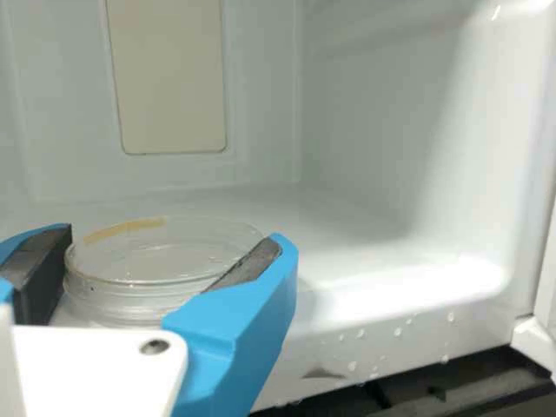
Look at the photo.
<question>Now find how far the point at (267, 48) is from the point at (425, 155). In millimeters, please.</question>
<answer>~200 mm.</answer>
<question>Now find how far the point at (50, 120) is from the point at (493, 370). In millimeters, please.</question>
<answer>~353 mm.</answer>
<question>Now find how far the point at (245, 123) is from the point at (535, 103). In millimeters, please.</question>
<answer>~257 mm.</answer>
